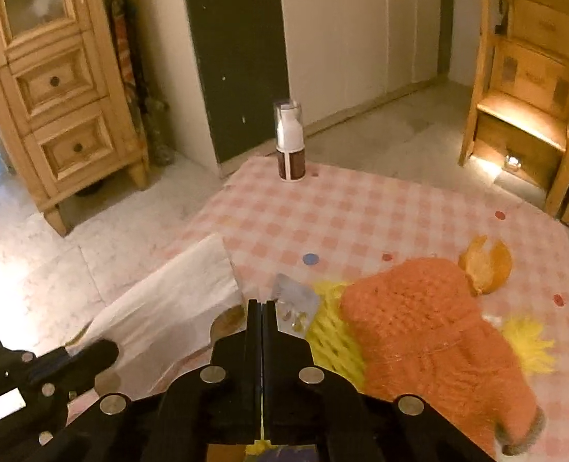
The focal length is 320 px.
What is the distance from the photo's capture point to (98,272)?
2.836ft

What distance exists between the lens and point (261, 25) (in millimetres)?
948

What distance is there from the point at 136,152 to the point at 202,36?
18.94 inches

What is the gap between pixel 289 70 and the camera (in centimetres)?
113.9

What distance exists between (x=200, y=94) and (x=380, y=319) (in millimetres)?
1008

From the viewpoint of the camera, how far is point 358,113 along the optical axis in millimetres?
1586

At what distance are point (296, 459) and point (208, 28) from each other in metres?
1.05

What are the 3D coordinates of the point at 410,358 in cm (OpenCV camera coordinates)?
(6.2, 6.2, 13.9)

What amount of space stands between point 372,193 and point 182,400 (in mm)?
329

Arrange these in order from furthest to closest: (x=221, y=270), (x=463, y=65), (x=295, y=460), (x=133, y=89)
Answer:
(x=463, y=65)
(x=133, y=89)
(x=221, y=270)
(x=295, y=460)

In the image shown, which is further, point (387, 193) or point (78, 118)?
point (78, 118)

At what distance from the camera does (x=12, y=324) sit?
70.2cm

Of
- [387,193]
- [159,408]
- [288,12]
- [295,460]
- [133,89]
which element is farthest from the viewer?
[133,89]

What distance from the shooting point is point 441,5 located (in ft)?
5.39

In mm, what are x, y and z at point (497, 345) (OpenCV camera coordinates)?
(107, 56, 125)

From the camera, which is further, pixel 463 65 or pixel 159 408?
pixel 463 65

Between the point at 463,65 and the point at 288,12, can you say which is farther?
the point at 463,65

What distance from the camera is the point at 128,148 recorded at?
40.25 inches

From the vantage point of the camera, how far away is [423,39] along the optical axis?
1678 mm

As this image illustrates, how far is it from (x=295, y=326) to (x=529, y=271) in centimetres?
25.8

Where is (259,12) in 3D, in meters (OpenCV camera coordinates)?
(-0.073, -0.755, 0.909)

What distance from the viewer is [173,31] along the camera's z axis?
2.837 ft

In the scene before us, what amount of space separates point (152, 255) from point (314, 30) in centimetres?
105.8
